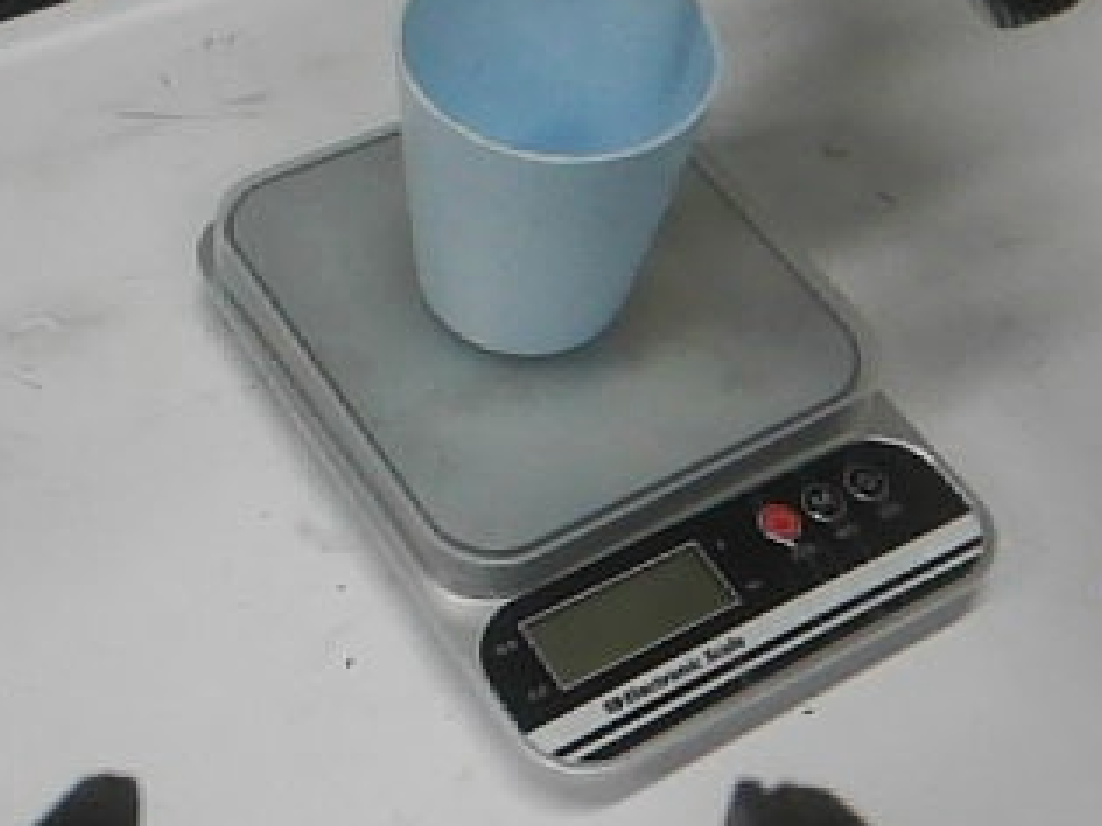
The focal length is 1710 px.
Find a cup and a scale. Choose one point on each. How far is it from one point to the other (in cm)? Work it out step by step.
Cup: pixel (557, 68), depth ≈ 43.4 cm
Scale: pixel (676, 523), depth ≈ 43.8 cm
Offset in the image plane ≈ 11.9 cm
Depth offset = 43.8 - 43.4 = 0.4 cm
Total distance = √(offset in the image plane² + depth offset²) = √(11.9² + 0.4²) = 11.9 cm
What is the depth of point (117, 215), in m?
0.517
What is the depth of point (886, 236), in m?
0.537
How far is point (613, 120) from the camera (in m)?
0.437
